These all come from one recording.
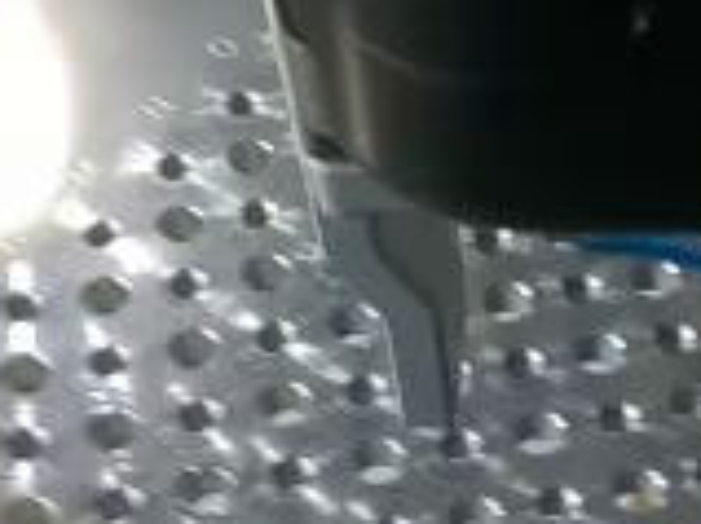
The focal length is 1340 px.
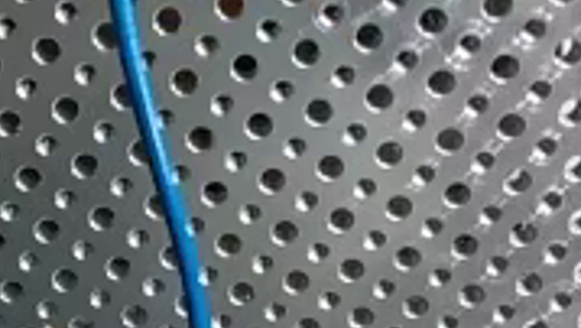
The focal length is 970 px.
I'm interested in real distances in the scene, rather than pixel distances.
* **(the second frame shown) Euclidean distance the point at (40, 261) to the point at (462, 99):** 15.4 cm.
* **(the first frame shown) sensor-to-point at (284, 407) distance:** 23.9 cm.
